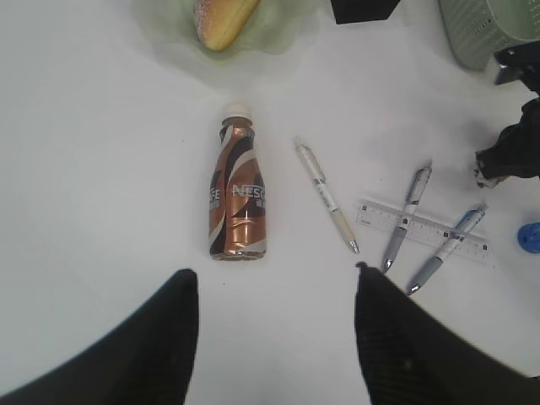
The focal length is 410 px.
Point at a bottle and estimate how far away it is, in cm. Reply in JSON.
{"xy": [237, 186], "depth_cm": 40.5}
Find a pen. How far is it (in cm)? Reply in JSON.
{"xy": [306, 155], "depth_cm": 47.3}
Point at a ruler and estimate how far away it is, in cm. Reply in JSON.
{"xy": [426, 232], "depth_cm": 47.7}
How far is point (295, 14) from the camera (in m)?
0.52
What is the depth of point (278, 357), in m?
0.43
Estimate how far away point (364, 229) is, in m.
0.48
